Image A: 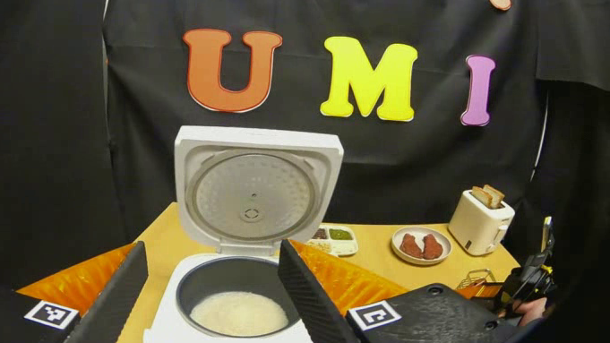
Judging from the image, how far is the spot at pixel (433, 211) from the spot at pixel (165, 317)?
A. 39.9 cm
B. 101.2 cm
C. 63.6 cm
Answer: B
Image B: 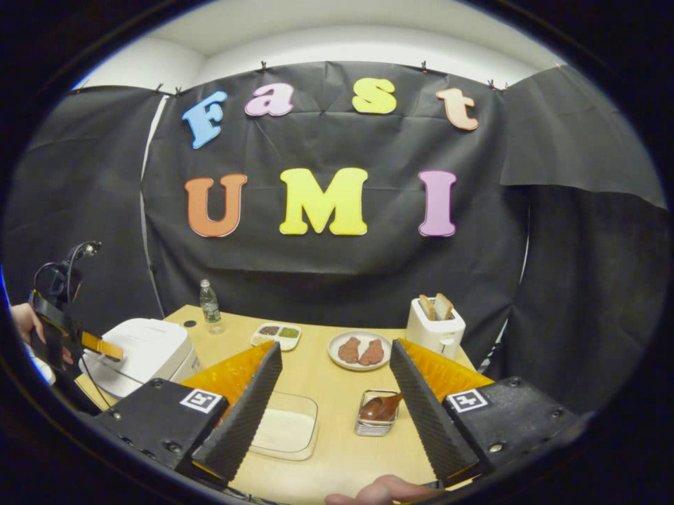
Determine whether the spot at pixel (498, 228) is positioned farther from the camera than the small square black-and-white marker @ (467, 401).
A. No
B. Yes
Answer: B
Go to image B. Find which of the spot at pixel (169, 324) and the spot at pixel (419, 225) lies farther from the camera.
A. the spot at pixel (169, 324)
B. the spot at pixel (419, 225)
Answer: B
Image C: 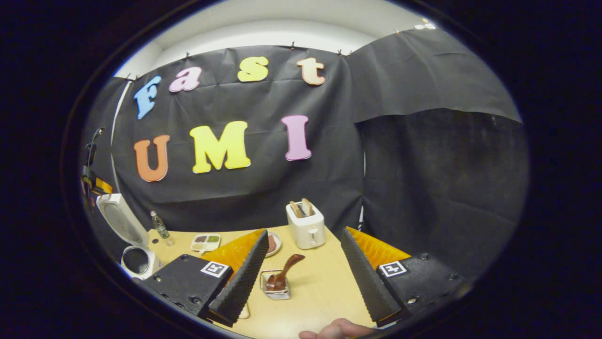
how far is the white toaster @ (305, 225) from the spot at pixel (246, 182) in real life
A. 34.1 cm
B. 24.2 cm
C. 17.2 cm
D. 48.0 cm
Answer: D
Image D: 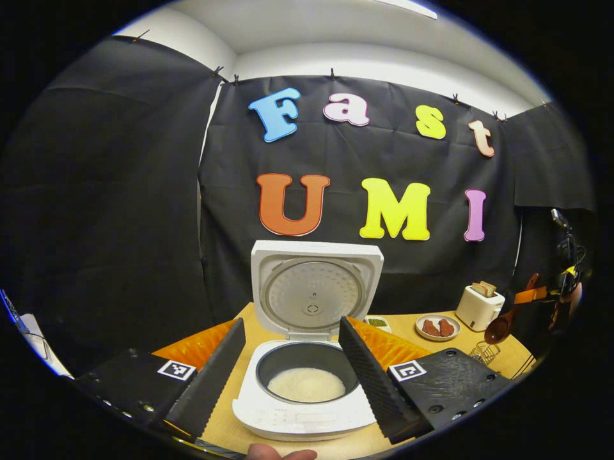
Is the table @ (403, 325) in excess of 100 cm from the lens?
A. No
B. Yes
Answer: A
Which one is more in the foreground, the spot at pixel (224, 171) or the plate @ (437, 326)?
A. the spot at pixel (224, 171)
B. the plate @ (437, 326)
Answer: B
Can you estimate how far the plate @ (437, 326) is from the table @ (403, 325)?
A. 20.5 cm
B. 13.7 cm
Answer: B
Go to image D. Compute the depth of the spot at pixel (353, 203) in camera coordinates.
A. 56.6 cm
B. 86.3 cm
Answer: B
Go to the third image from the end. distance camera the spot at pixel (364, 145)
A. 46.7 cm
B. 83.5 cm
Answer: B
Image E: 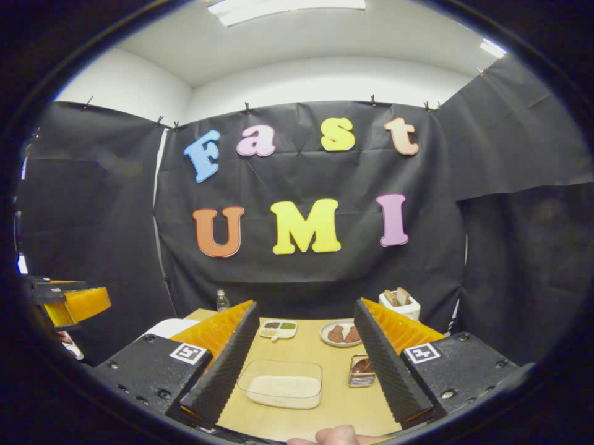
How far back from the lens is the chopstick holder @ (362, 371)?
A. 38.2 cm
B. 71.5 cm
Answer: A
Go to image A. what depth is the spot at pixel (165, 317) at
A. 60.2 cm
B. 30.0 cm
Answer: B
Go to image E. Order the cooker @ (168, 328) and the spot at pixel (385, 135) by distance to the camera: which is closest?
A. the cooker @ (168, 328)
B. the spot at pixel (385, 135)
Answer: A
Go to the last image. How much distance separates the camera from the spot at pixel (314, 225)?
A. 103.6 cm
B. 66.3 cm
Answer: A
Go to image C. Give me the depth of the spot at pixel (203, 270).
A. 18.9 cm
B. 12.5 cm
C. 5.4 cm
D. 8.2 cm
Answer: C
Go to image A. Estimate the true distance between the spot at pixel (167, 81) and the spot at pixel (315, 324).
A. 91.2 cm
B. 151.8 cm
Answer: A
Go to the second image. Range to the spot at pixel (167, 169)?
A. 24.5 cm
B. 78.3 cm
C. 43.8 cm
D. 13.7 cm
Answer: B
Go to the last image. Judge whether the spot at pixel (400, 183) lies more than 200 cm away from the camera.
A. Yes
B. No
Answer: B
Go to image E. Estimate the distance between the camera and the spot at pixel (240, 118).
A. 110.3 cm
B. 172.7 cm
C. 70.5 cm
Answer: A
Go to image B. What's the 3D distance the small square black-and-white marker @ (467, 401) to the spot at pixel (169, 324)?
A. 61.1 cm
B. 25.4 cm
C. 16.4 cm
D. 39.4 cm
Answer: A
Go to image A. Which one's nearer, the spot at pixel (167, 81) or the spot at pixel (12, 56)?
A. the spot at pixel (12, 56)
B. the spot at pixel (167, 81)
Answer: A
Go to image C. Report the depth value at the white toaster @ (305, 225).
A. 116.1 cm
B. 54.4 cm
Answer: B
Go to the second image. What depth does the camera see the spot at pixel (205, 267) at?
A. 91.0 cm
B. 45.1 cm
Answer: A
